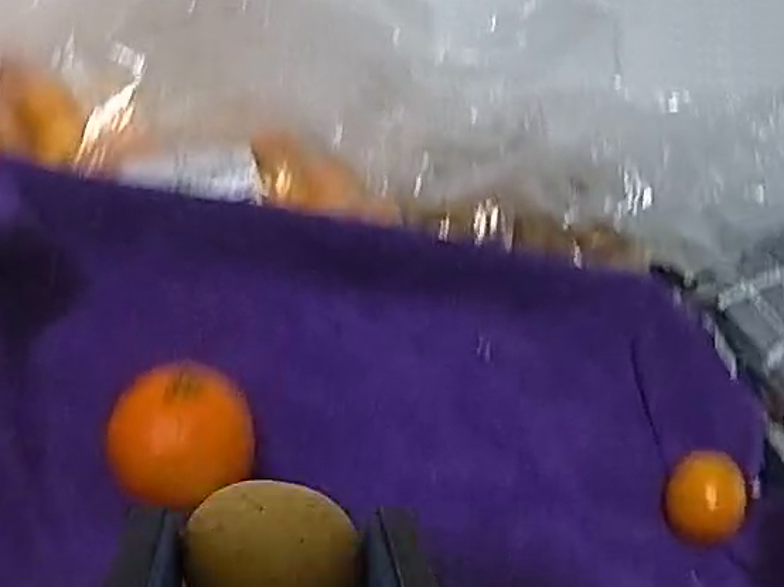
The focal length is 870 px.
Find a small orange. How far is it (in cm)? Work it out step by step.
Location: (177, 437)
Edge pixels: (113, 474), (243, 396)
Size in pixels = sqrt((243 - 113)^2 + (474 - 396)^2) = 152 px
True size ≈ 4.3 cm
Distance = focal length * true size / size in pixels = 870 * 4.3 / 152 = 24.6 cm
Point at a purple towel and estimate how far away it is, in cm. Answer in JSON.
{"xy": [514, 399], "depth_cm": 35.1}
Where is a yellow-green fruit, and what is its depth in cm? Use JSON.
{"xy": [271, 558], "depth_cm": 10.9}
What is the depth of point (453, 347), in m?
0.37
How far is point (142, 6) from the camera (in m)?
0.34
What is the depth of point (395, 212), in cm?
38.9
